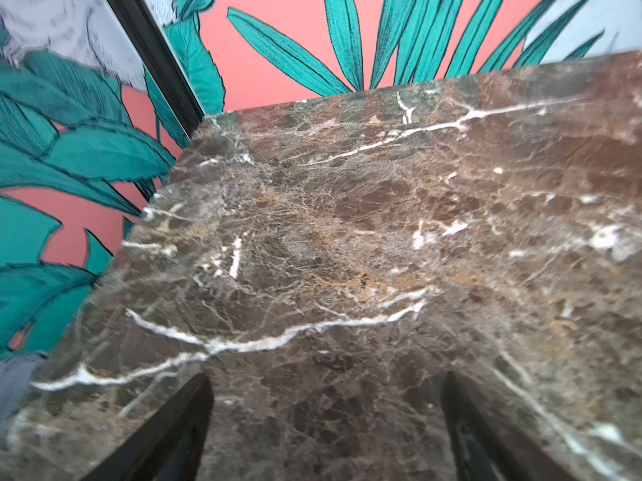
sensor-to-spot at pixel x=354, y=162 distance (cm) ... 27
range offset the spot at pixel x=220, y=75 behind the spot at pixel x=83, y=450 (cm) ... 23
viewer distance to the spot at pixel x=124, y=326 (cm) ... 21
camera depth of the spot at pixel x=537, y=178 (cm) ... 22
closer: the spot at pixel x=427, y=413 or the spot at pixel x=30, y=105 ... spot at pixel x=427, y=413
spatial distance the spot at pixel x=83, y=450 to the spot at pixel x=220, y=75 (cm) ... 42
